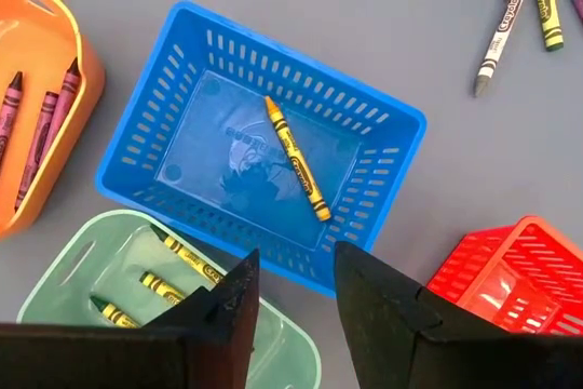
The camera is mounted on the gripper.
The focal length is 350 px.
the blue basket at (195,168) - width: 15.0 centimetres
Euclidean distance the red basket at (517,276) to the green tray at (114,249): 28.3 centimetres
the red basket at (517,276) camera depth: 24.9 centimetres
